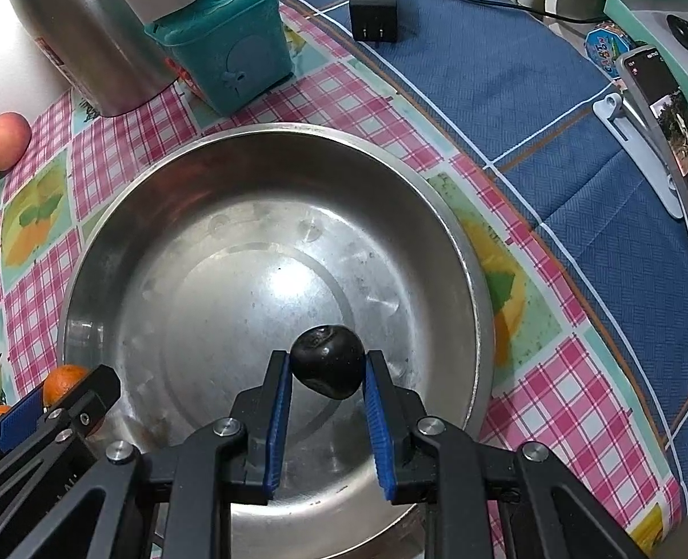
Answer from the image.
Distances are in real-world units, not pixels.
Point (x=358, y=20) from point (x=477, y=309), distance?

~9.2 in

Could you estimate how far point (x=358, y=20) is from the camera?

~8.7 in

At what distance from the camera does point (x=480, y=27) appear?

~9.3 in

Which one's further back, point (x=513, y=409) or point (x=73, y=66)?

Point (x=73, y=66)

